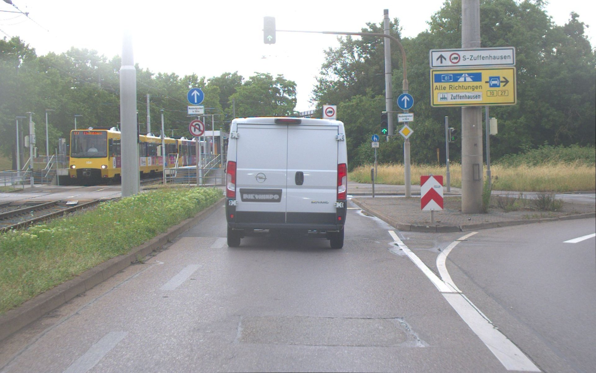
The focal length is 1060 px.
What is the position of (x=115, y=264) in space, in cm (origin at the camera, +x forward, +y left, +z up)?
(1340, 228, -103)

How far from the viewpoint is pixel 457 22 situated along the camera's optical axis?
74.7 meters

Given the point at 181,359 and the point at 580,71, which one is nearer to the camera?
the point at 181,359

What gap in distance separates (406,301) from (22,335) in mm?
4270

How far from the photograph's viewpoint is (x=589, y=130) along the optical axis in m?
70.0

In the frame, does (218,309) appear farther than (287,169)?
No

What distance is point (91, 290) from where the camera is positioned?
1186cm

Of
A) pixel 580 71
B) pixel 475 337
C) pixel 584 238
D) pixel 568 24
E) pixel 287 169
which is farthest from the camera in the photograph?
pixel 568 24

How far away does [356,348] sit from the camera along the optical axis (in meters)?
8.54

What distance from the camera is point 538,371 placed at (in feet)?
25.5

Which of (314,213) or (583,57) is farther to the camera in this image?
(583,57)

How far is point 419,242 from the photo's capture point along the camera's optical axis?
759 inches

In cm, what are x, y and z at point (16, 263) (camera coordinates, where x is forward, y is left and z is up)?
(1214, 318, -92)

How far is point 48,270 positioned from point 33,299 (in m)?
2.16

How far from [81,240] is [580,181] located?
34.2m

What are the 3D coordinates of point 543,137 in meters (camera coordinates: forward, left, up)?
(70.15, -16.31, 2.95)

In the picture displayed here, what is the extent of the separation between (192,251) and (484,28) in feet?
195

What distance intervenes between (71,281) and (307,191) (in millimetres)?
6151

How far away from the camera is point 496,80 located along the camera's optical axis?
28.2 metres

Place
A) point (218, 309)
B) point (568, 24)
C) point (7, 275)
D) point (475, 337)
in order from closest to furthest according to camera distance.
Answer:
point (475, 337), point (218, 309), point (7, 275), point (568, 24)

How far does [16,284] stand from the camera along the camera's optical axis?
1093 centimetres

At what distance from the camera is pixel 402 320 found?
33.1 feet

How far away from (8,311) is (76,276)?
268cm
